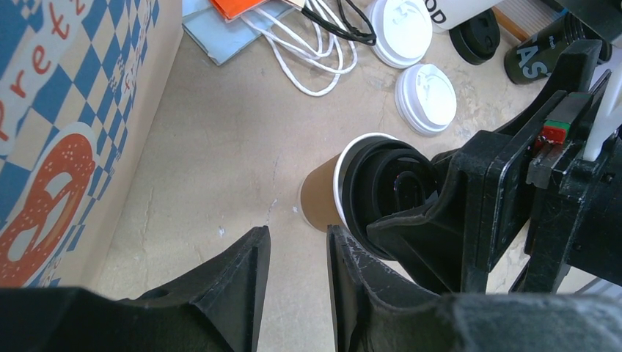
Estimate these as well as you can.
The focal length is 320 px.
the paper cup at x=319, y=202 left-right relation to gripper: right
the paper cup at x=319, y=202 depth: 25.5 cm
